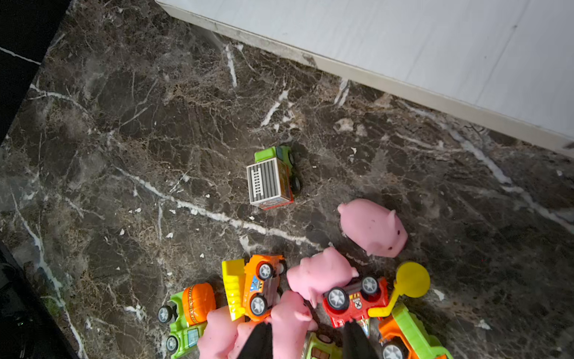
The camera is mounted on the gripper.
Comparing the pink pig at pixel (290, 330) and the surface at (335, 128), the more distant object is the surface at (335, 128).
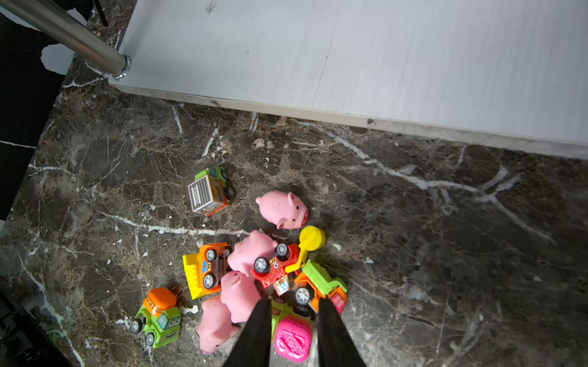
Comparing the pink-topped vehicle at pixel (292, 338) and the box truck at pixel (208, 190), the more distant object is the box truck.
